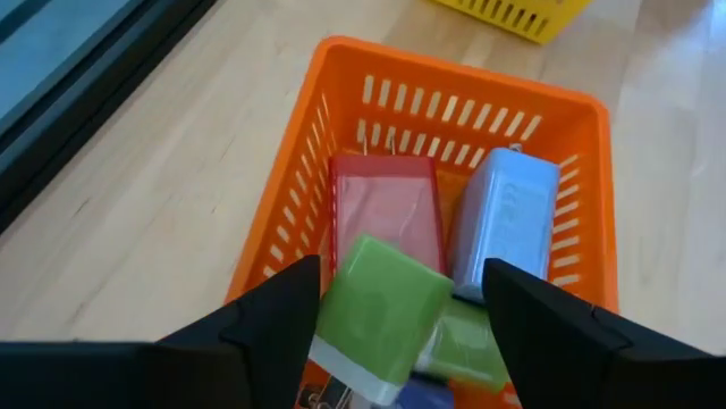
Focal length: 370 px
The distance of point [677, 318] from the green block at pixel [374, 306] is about 16.0 centimetres.
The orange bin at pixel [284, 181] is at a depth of 11.9 centimetres.
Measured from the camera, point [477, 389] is 13.0 centimetres away.
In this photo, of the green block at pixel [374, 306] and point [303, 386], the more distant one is point [303, 386].
